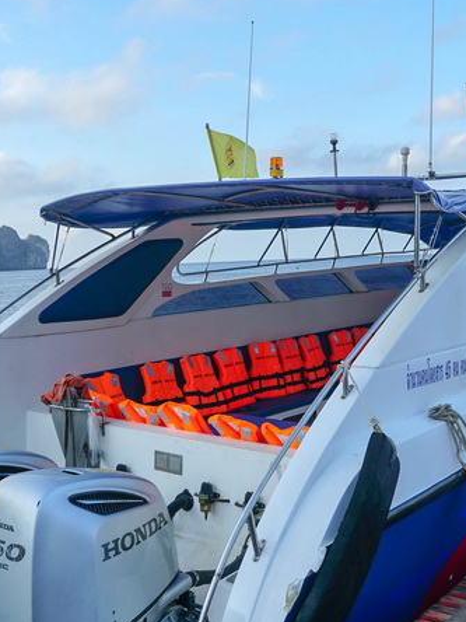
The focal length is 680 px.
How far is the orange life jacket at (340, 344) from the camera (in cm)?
684.8
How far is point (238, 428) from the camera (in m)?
3.416
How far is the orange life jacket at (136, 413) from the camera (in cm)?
381.6
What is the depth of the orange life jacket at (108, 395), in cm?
467.6
